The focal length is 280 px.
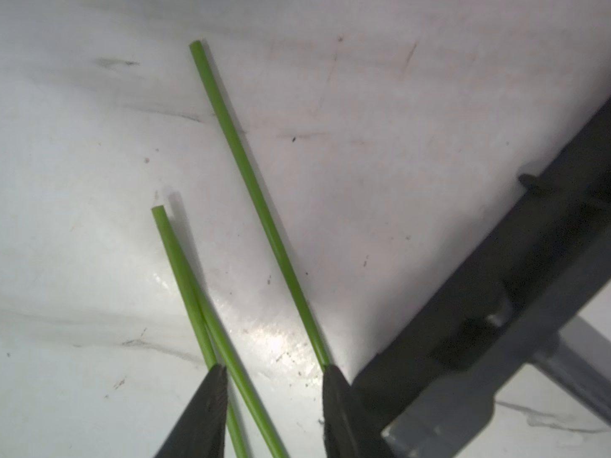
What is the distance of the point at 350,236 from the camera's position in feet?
0.360

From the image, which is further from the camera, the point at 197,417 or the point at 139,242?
the point at 139,242

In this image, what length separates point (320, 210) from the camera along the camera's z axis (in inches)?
4.24

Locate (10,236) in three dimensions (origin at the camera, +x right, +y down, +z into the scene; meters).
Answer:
(-0.123, 0.003, 0.106)

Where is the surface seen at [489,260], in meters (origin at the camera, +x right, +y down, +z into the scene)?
(0.061, 0.010, 0.102)

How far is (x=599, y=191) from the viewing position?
8.9cm

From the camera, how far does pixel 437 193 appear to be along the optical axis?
0.107 m

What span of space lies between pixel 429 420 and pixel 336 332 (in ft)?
0.128

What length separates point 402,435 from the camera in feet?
0.321

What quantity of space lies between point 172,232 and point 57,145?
54 millimetres

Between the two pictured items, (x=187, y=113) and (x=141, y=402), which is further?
(x=141, y=402)

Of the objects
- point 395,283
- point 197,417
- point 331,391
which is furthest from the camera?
point 395,283

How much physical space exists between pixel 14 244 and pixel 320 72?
0.139m

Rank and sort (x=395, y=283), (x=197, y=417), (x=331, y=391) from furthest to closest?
(x=395, y=283)
(x=331, y=391)
(x=197, y=417)

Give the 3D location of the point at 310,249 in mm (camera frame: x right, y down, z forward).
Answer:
(2, 7, 111)

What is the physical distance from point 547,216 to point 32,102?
180 mm

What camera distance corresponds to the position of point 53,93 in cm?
9.5

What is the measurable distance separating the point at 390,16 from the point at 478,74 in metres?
0.035

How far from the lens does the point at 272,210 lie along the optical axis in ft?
0.353

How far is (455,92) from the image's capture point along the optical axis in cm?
10.0

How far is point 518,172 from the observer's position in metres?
0.106
